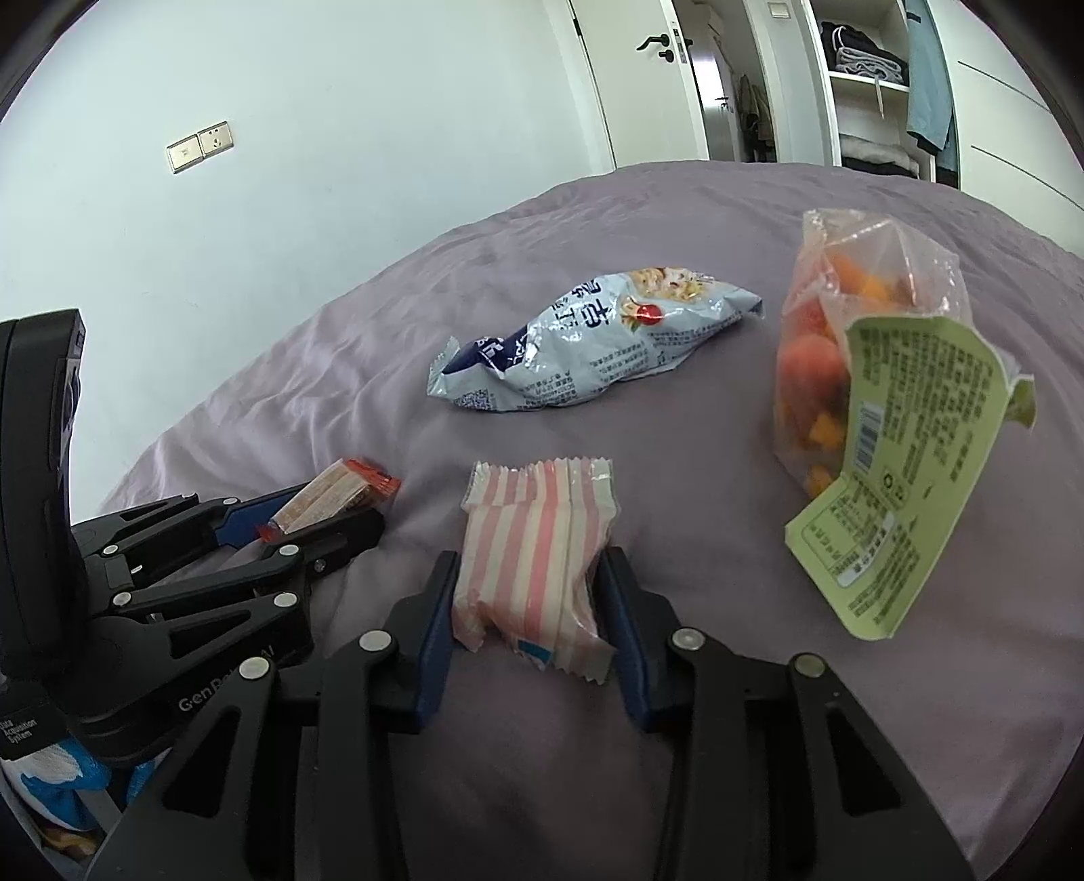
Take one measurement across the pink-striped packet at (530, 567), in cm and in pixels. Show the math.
Physical size ~ 3.2 cm
Endpoints: (461, 564), (589, 570)
Size in pixels = sqrt((589 - 461)**2 + (570 - 564)**2) = 128 px
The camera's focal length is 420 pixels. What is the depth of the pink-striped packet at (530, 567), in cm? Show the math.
Depth = focal length * physical size / size in pixels = 420 * 3.2 / 128 = 10.5 cm
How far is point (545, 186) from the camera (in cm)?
151.1
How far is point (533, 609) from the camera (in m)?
0.089
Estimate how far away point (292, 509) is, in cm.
13.6
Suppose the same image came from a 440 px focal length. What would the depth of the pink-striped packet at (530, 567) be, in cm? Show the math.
Depth = focal length * physical size / size in pixels = 440 * 3.2 / 128 = 11.0 cm
